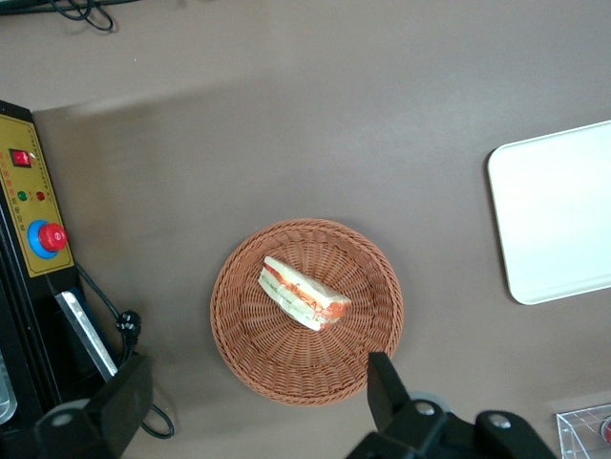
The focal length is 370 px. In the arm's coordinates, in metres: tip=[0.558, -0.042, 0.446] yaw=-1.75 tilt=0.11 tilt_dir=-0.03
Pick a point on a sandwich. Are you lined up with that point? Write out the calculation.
Sandwich: pixel (303, 295)
Going straight down, the gripper lands at: (303, 250)
Gap right in the picture: about 0.000 m
Gap up in the picture: about -0.053 m
Picture right, in the arm's axes = (cos(yaw), sin(yaw)) = (cos(-1.75), sin(-1.75)) = (-0.178, -0.984)
Picture up, in the arm's axes = (-sin(yaw), cos(yaw)) = (0.984, -0.178)
Move = gap right * picture right + gap up * picture up = 0.000 * (-0.178, -0.984) + (-0.053) * (0.984, -0.178) = (-0.052, 0.009) m
Target = tip + move = (0.558, -0.042) + (-0.052, 0.009) = (0.506, -0.033) m
Distance to move = sqrt((-0.052)^2 + 0.009^2) = 0.053 m
Lined up (within 0.02 m)? 0.053 >= 0.02, so no
